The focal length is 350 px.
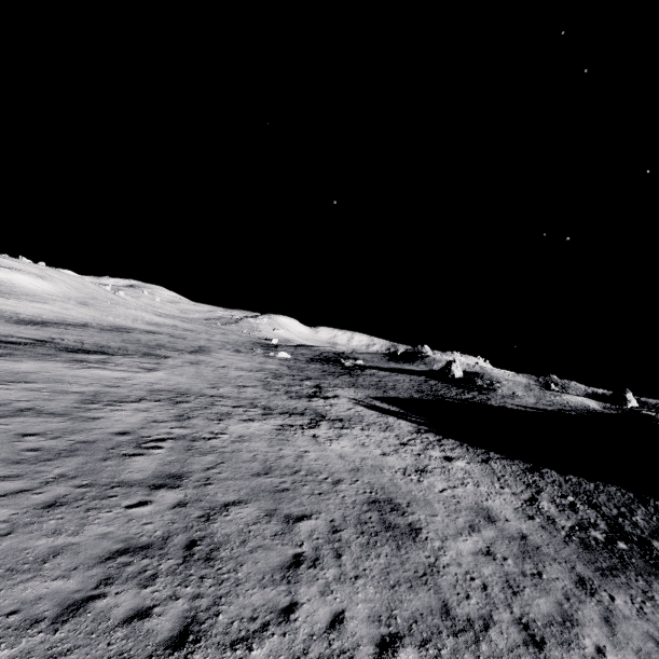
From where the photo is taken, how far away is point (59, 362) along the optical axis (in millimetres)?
25746

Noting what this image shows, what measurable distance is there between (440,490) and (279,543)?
10.2 m

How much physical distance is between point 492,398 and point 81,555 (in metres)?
52.0

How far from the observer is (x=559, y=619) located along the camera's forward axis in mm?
9500

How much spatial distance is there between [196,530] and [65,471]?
202 inches

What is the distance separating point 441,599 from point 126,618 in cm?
754

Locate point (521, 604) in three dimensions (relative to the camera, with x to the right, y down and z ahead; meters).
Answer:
(5.45, 7.82, 9.79)

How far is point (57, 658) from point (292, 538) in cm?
586

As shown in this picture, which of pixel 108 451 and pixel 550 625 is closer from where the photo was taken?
pixel 550 625

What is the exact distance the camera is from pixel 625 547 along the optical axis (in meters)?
14.9

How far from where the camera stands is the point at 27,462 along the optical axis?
451 inches

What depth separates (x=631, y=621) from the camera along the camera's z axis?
1004 cm

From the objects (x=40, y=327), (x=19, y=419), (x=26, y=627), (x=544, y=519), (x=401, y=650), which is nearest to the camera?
(x=26, y=627)

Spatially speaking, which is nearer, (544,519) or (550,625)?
(550,625)

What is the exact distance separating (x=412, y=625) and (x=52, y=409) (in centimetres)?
1741

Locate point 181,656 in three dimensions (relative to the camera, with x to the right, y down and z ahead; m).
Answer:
(-2.63, 5.84, 6.26)

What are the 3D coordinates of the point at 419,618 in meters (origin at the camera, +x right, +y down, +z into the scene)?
(2.17, 7.02, 8.41)

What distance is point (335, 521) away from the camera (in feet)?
39.6

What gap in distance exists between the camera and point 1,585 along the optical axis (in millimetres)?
6878

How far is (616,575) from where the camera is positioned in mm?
12506

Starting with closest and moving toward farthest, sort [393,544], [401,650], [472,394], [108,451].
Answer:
[401,650], [393,544], [108,451], [472,394]

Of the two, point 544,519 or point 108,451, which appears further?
point 544,519

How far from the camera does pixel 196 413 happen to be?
824 inches
